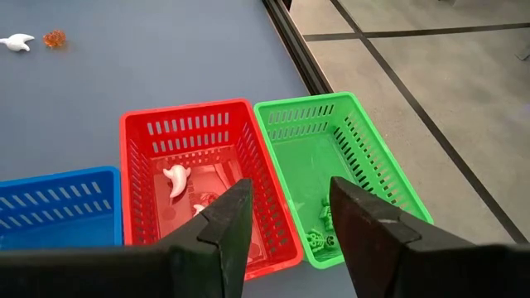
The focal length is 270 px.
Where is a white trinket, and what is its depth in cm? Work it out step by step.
Pixel: (176, 179)
Opposite edges: (175, 165), (182, 192)
Apparent size = sqrt((182 - 175)^2 + (192 - 165)^2) = 28 px
True size ≈ 2.6 cm
Distance = focal length * true size / apparent size = 270 * 2.6 / 28 = 25.1 cm
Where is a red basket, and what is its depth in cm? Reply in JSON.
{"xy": [199, 179], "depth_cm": 26.4}
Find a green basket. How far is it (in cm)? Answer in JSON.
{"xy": [339, 157], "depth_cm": 30.4}
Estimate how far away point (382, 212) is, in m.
0.073
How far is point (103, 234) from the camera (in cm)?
22.4
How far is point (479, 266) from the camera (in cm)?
4.0
